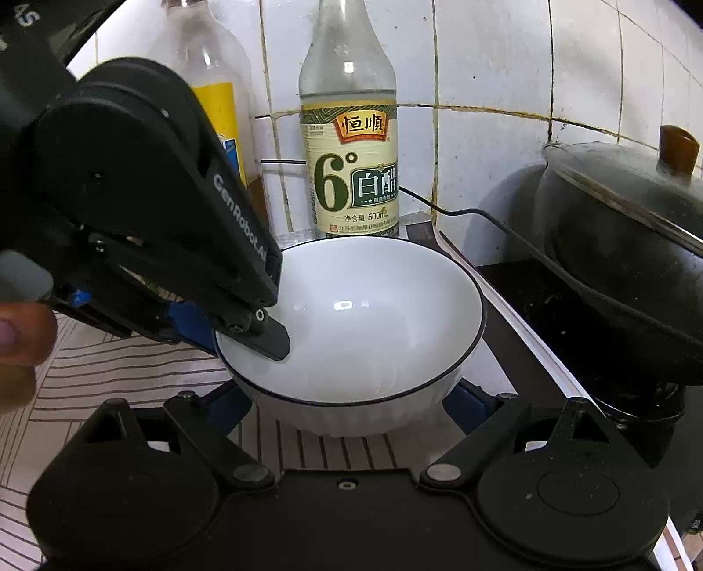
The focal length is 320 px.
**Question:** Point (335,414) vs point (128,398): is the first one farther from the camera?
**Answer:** No

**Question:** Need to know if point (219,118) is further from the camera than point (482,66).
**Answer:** No

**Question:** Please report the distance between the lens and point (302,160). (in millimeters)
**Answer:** 272 mm

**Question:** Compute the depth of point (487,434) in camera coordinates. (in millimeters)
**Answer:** 69 mm

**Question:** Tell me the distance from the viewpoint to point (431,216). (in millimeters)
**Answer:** 333 mm

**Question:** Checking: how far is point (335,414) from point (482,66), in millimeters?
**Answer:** 342 mm

